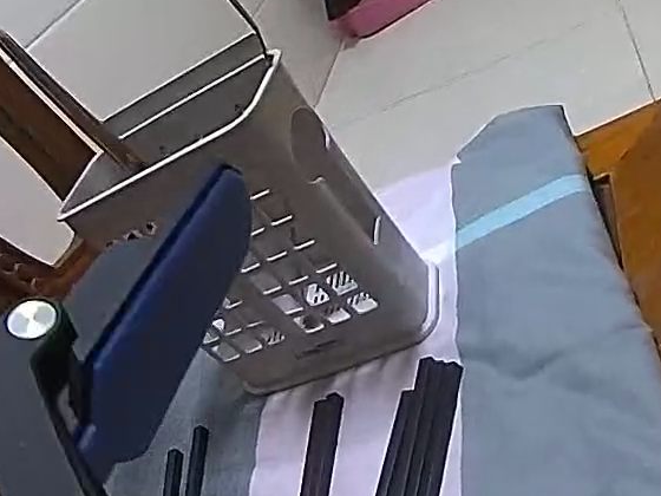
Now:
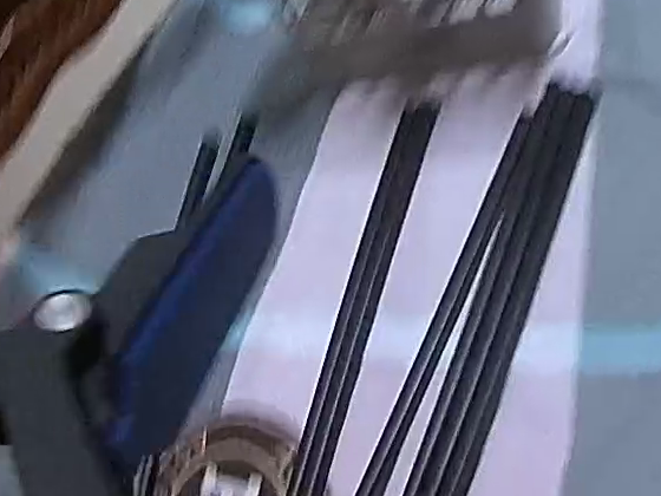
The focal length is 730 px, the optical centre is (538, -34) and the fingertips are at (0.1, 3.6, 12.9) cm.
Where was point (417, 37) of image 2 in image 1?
[311, 340]
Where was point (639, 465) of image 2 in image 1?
out of view
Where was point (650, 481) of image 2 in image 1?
out of view
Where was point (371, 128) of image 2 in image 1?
[293, 423]
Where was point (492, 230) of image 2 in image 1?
[391, 492]
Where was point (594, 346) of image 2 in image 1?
out of view
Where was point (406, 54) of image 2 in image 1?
[308, 356]
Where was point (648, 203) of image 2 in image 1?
[508, 452]
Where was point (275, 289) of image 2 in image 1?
out of view
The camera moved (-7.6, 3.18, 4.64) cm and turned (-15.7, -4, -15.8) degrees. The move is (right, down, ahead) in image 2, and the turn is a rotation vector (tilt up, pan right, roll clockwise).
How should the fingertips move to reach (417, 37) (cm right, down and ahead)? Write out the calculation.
Same point in image 1: (311, 340)
Lens distortion: too large to triangulate
Depth: about 33.2 cm
Right of the camera = (x - centre x) * depth / focal length = (417 - 538) * 33.2 / 730 = -5.5 cm
Down from the camera = (y - centre y) * depth / focal length = (37 - (-34)) * 33.2 / 730 = 3.2 cm
Offset = (right, down, depth) - fingertips = (-5.5, 3.2, 33.2) - (0.1, 3.6, 12.9) = (-5.6, -0.4, 20.3) cm
Is that point where the fingertips would close? no
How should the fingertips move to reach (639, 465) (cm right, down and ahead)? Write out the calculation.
Same point in image 1: out of view, so can't triangulate
Depth: about 16.9 cm
Right of the camera: about 2.8 cm
Down from the camera: about 14.1 cm
Offset = (right, down, depth) - fingertips = (2.8, 14.1, 16.9) - (0.1, 3.6, 12.9) = (2.7, 10.5, 4.0) cm
Is that point where the fingertips would close? no
